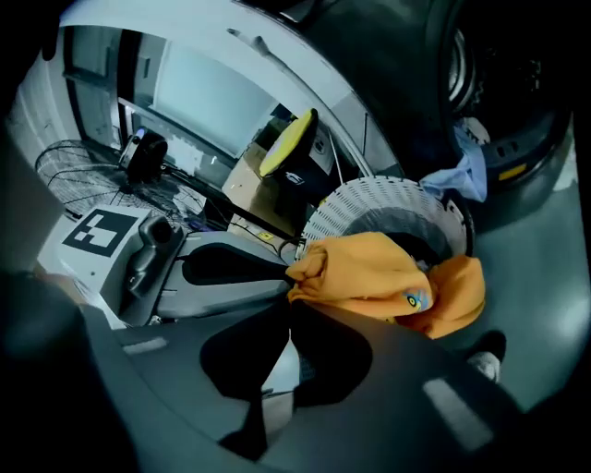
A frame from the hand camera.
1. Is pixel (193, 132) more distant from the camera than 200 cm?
No
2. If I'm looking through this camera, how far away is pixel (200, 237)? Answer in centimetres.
Roughly 12.5 cm
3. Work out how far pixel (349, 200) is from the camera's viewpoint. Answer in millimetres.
Roughly 409 mm
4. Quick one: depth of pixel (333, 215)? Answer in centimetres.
Roughly 43.4 cm
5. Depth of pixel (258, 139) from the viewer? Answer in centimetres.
Roughly 133.6 cm
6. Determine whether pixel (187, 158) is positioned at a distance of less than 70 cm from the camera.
No
